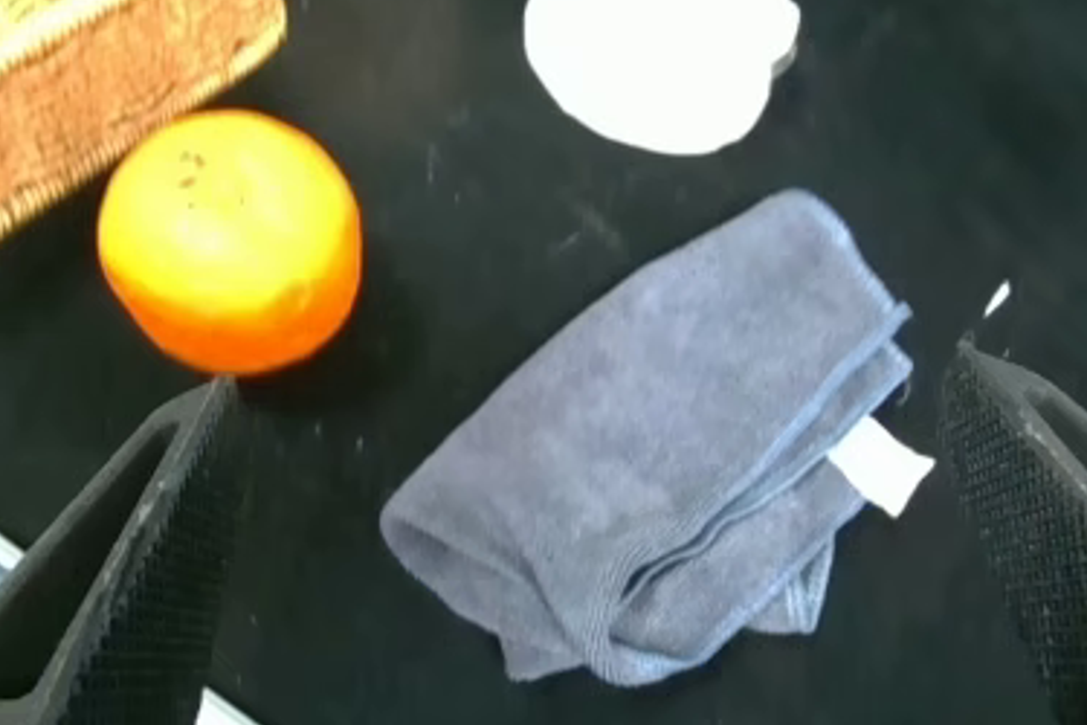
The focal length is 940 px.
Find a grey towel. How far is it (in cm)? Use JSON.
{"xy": [615, 517], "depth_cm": 26.6}
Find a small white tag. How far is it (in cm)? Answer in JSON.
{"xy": [868, 456], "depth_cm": 30.4}
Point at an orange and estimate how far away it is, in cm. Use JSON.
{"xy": [230, 224], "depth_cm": 23.5}
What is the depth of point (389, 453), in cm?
29.1
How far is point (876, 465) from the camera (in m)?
0.30
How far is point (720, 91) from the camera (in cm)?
36.7
